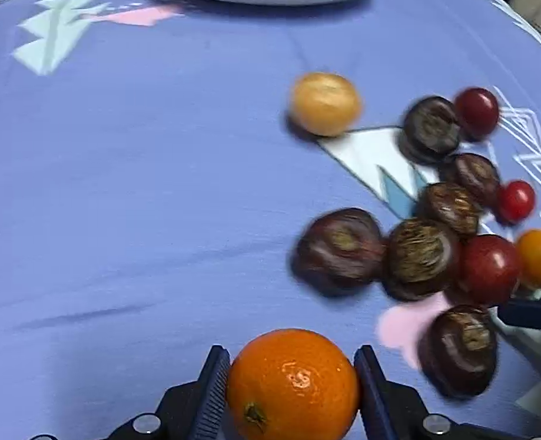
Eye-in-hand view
* **z offset the point at x=432, y=35 from the point at x=246, y=281:** 14.7cm
* **the point at x=266, y=388 distance from lens:** 9.2cm
* **depth to the point at x=185, y=278:** 16.5cm
* **the point at x=157, y=267 to the point at x=266, y=388 dist:** 9.4cm
* **more remote of the point at x=157, y=267 and the point at x=334, y=112:** the point at x=334, y=112
* **the point at x=234, y=266 depth estimate:** 17.1cm
* **line length the point at x=432, y=35 to the point at x=334, y=112:** 21.9cm
